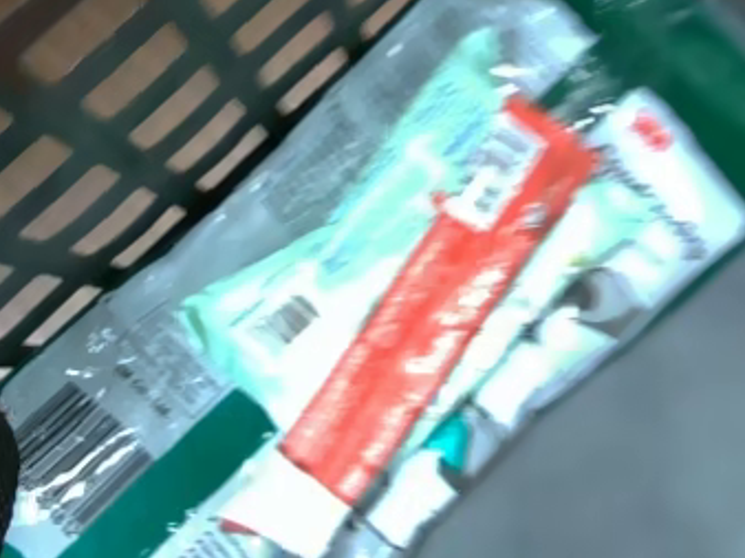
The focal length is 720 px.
the red-and-white packet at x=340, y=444 alignment move from the gripper's centerline (centimeters; positive means left and down): [1, 8]
jaw tips to the red-and-white packet forward along the approach axis (centimeters): 7
